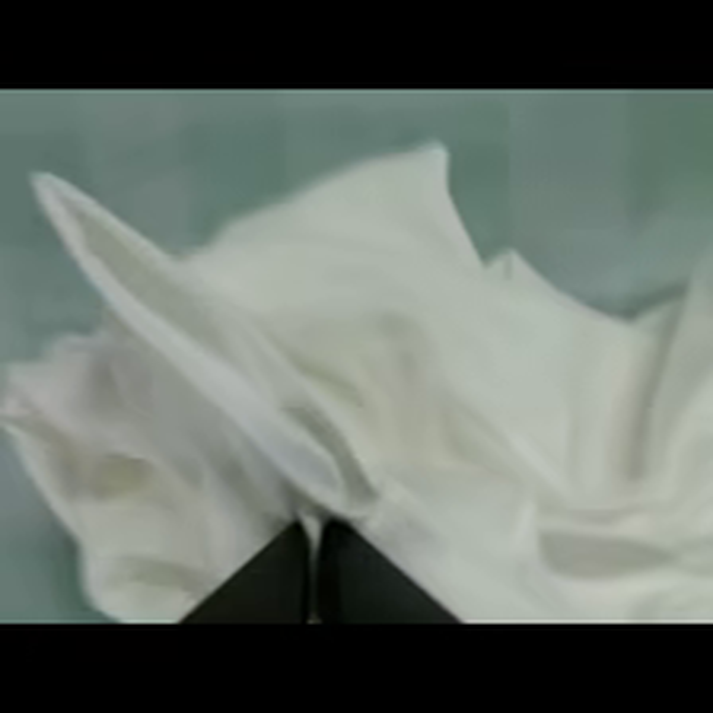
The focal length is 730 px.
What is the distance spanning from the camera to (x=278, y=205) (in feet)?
0.97

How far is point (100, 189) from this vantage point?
0.30m

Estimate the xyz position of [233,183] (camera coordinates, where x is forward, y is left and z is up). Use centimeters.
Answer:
(29.8, 3.1, 8.7)

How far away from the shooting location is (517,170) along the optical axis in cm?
28.1

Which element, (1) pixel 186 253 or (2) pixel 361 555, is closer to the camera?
(2) pixel 361 555

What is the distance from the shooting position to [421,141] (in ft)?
0.94

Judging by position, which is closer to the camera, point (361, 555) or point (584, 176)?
point (361, 555)

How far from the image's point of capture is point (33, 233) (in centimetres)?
31.1

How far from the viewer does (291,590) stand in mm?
146

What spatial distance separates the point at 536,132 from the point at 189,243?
14.3cm

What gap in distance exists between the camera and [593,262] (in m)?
0.28

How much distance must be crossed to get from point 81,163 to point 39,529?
0.16m

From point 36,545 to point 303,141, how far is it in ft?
0.69

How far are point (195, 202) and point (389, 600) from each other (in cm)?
21.0

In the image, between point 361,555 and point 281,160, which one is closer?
point 361,555

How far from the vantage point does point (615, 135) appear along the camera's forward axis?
0.900ft

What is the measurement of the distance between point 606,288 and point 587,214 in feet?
0.10

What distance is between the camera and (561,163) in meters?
0.28

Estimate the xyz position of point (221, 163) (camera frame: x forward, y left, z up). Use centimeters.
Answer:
(29.8, 3.6, 9.5)

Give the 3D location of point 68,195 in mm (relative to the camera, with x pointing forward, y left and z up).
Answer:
(300, 99, 82)
